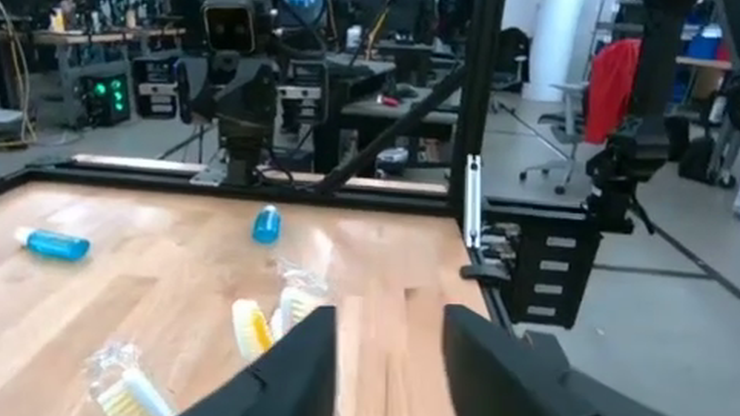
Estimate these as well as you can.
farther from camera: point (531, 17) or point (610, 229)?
My answer is point (531, 17).
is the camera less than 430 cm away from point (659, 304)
Yes
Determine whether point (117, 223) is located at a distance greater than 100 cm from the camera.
No
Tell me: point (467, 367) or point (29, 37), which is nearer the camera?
Pretty sure it's point (467, 367).
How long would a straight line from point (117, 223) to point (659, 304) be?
I get 241 cm.
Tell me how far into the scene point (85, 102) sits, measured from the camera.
Somewhere near 465 cm.
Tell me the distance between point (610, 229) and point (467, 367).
Roughly 82 cm in a straight line.
